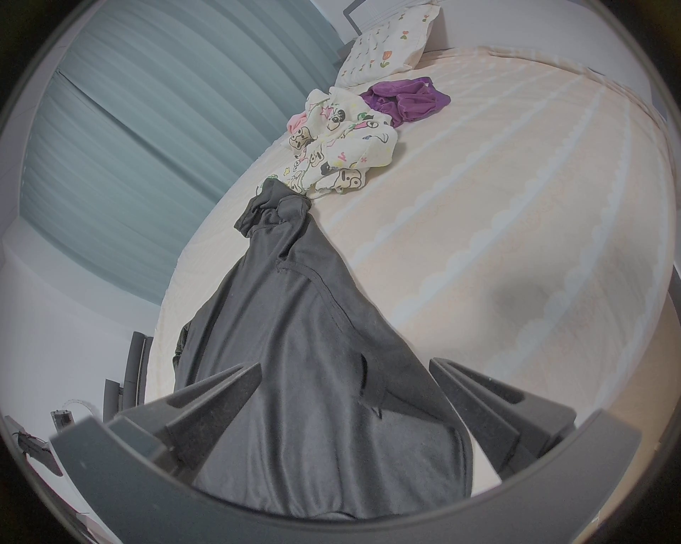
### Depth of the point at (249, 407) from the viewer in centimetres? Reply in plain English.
Looks like 17.7 cm.

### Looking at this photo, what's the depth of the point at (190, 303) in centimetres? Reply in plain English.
I'd say 47.6 cm.

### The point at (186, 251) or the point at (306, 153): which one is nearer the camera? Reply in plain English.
The point at (306, 153) is nearer.

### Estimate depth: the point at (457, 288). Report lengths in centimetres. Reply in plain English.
The depth is 12.5 cm.

